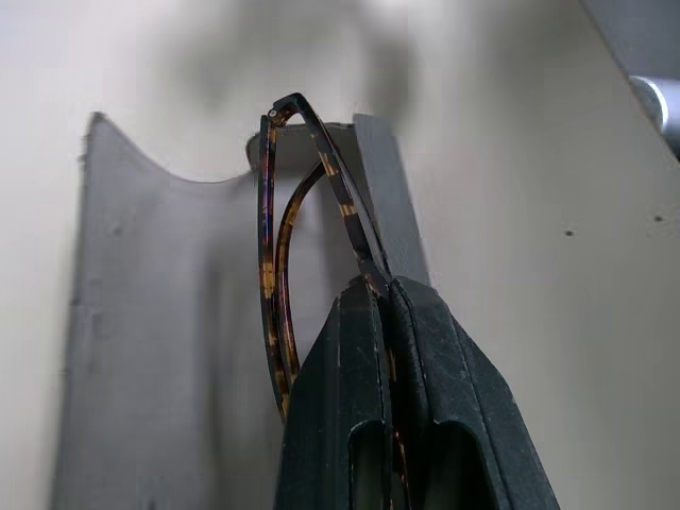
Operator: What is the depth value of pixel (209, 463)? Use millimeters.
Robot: 126 millimeters
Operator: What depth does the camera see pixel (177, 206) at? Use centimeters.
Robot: 16.5 centimeters
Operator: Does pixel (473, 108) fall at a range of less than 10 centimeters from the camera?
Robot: no
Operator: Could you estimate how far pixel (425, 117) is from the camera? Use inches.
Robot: 7.3 inches
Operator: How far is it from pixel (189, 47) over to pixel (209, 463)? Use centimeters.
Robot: 19.3 centimeters
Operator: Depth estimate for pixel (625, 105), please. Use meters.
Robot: 0.189 meters
